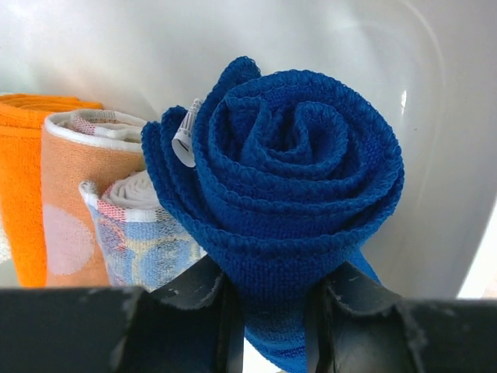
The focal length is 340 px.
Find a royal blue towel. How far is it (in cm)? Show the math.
Location: (287, 194)
Edge pixels: (209, 254), (394, 136)
Size in the image = √((394 - 209)² + (254 - 136)²) = 219 px
Real size ≈ 5.9 cm
Distance = focal length · real size / size in the image = 340 · 5.9 / 219 = 9.2 cm
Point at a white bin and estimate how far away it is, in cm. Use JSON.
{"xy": [450, 61], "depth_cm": 16.8}
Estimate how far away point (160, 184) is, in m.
0.097
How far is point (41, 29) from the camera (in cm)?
22.6
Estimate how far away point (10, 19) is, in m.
0.226
